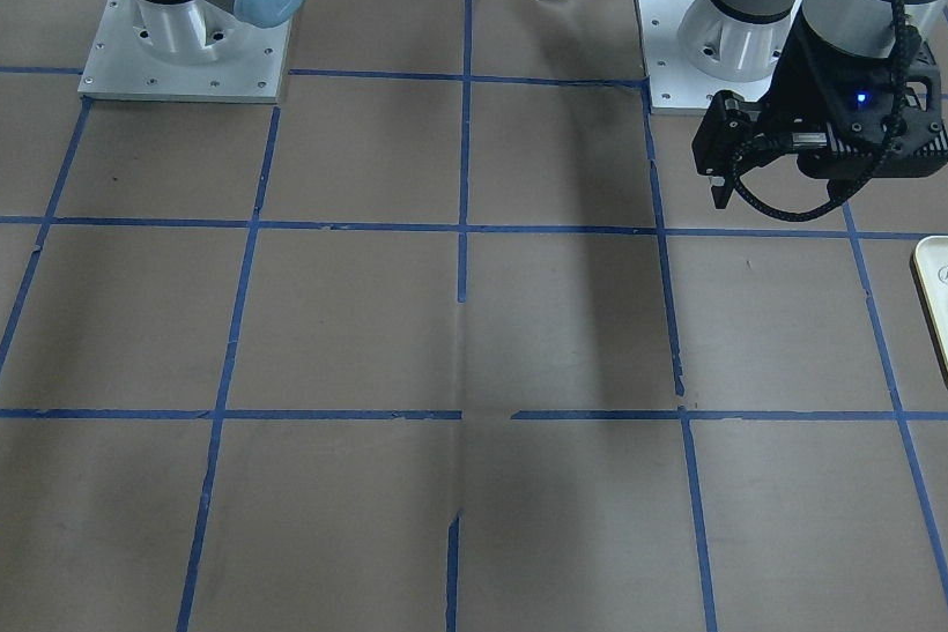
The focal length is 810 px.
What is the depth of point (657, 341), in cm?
90.7
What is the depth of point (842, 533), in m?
0.81
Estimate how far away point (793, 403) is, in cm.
87.7
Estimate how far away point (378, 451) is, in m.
0.83
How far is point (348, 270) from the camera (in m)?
0.94
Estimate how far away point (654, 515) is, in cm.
80.7
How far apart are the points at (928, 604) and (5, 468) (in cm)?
91.4
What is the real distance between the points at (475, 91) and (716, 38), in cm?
32.7
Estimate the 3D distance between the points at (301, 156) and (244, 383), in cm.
31.0
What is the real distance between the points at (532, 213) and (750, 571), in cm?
47.0
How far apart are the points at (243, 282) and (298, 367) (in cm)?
12.9
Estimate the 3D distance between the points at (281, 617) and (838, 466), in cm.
57.5
